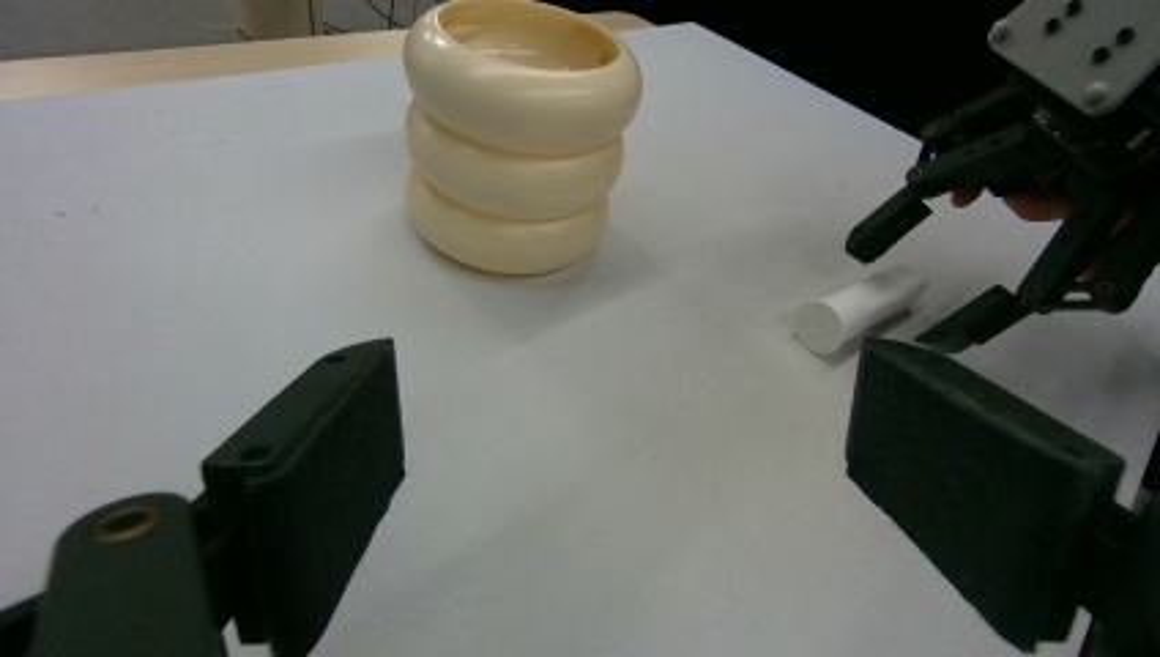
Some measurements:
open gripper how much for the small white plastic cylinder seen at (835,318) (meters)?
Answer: 0.023 m.
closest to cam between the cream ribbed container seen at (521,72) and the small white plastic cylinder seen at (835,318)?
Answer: The cream ribbed container.
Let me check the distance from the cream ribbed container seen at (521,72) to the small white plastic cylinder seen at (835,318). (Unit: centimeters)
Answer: 18.3 cm.
